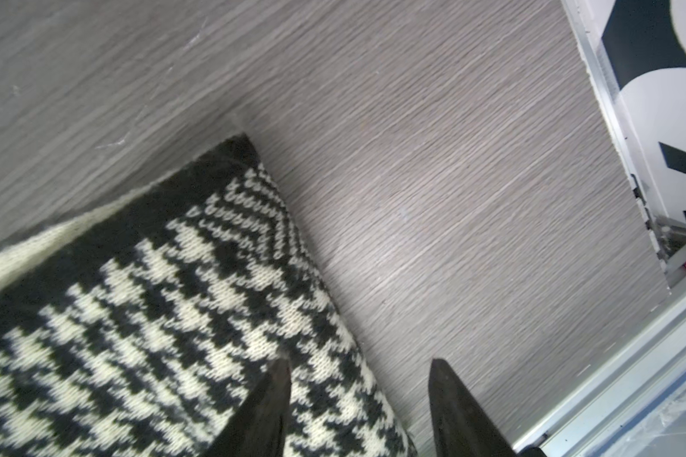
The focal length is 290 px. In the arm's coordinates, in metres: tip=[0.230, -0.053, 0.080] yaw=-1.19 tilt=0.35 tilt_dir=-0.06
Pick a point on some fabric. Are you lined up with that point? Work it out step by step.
Fabric: at (123, 346)
Going straight down, the gripper lands at: (353, 282)
Gap right in the image ~ -0.109 m
Gap up in the image ~ -0.018 m
Image right, in the arm's axes = (cos(yaw), sin(yaw)) = (cos(-1.19), sin(-1.19)) = (0.372, -0.928)
Image up, in the arm's axes = (-sin(yaw), cos(yaw)) = (0.928, 0.372)
Move = gap right * image right + gap up * image up = -0.109 * (0.372, -0.928) + (-0.018) * (0.928, 0.372) = (-0.057, 0.094) m
Goal = tip + move = (0.230, -0.053) + (-0.057, 0.094) = (0.173, 0.041) m
Distance to move = sqrt((-0.057)**2 + 0.094**2) = 0.110 m
Lined up (within 0.02 m)? 0.110 >= 0.02, so no
